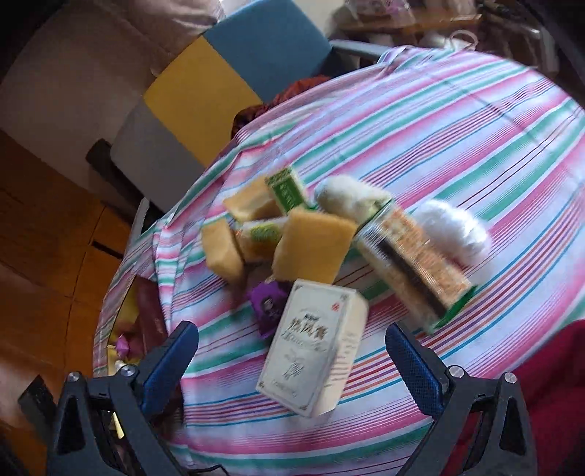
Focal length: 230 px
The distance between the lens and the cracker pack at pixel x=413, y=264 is 6.0 inches.
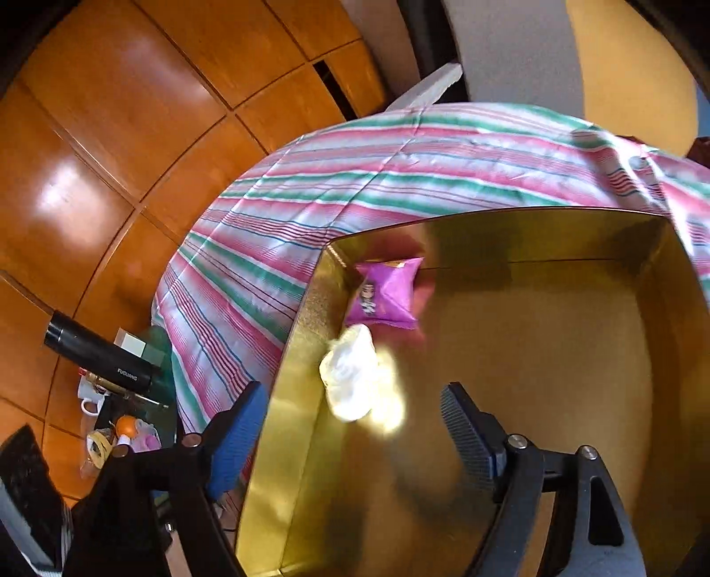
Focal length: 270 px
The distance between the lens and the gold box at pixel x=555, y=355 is 5.3 inches.
